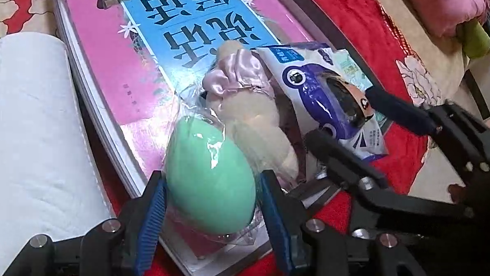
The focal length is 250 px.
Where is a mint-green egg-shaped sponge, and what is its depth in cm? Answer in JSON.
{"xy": [211, 185], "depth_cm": 9.6}
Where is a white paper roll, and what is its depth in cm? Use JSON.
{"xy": [26, 178], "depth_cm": 7.9}
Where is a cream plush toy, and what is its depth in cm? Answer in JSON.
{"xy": [241, 94], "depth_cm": 15.5}
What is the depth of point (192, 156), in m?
0.10
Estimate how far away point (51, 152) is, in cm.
9.1
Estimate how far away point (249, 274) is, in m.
0.14
